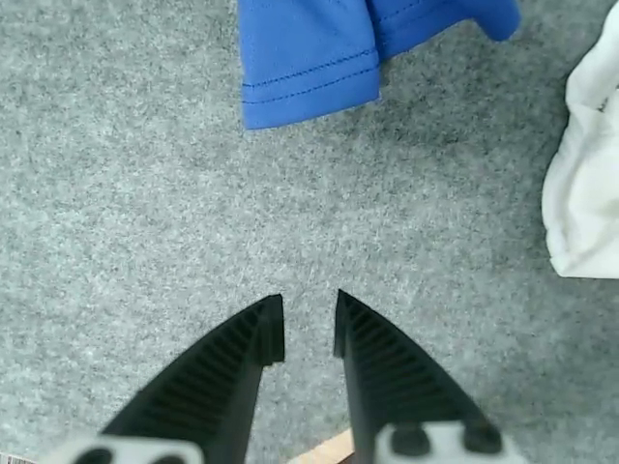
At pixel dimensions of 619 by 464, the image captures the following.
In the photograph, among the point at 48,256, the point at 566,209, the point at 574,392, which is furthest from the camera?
the point at 574,392

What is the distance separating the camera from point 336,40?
16.2cm

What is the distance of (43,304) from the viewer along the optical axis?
8.65 inches

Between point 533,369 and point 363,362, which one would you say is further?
point 533,369

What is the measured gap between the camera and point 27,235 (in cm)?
20.8

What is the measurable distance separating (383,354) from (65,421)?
0.716 ft

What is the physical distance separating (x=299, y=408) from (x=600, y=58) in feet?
0.70

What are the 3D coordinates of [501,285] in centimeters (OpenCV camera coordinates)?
(9.5, 2.5, 21.4)

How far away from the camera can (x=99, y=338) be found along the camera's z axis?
8.88 inches

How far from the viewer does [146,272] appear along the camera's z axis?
0.700ft

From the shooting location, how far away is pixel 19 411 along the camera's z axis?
23.9 cm

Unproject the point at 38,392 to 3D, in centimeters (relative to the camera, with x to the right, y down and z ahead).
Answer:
(-14.6, 8.6, 23.6)

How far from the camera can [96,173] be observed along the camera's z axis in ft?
0.65

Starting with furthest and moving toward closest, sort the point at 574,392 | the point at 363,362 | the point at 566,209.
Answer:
the point at 574,392, the point at 566,209, the point at 363,362

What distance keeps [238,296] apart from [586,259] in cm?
15.9

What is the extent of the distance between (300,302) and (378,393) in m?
0.13

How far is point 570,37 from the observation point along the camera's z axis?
17.8cm

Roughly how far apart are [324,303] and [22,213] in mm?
149

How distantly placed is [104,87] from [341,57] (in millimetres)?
102

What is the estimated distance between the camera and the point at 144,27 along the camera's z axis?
0.588ft

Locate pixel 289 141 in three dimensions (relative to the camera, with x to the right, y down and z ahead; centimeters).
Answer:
(-0.8, -4.1, 19.3)

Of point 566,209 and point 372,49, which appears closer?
point 372,49

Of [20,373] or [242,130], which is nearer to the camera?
[242,130]
